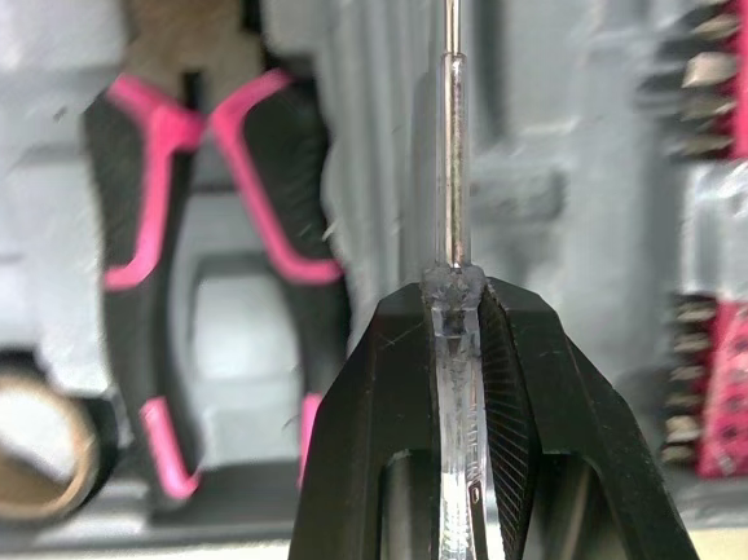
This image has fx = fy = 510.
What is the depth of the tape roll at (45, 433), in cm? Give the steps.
Real size ~ 3.4 cm
Endpoints: (45, 384), (45, 519)
Apparent size = 519 - 384 = 135 px
Distance from the camera = focal length * real size / apparent size = 510 * 3.4 / 135 = 12.8 cm
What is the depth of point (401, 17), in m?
0.099
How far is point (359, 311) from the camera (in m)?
0.112
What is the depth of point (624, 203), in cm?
11.8
